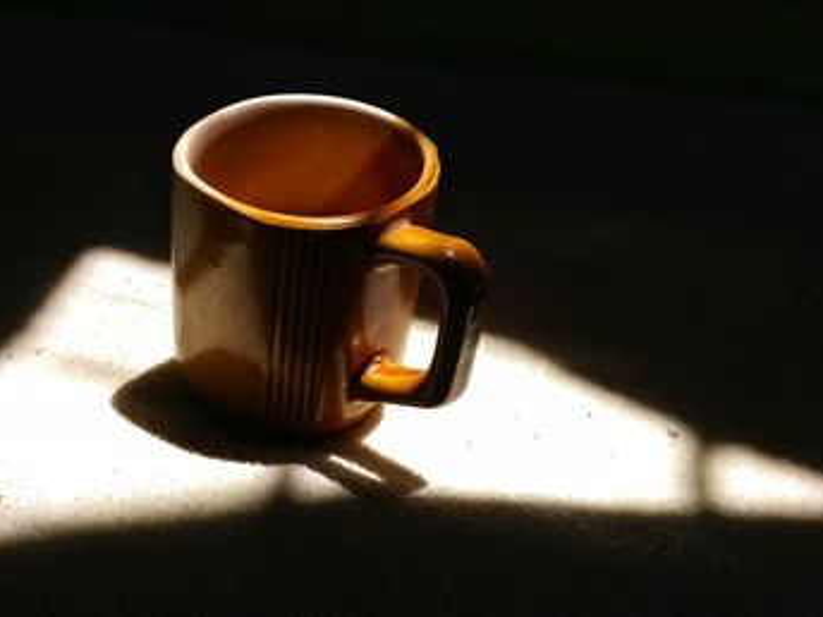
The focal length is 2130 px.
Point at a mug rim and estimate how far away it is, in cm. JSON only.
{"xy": [312, 221], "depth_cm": 64.6}
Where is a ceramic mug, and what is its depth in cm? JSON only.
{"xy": [314, 264], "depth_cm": 65.0}
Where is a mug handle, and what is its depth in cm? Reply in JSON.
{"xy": [455, 319], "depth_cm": 65.1}
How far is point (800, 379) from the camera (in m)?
0.74
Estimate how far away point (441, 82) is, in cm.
95.1
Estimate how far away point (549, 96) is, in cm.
93.7
